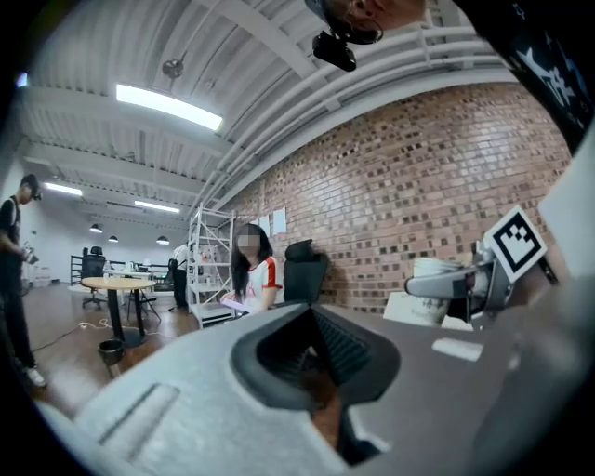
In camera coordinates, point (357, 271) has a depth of thirty-seven inches.
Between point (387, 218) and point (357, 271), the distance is sixteen inches.
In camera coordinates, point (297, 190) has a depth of fifty-six inches.
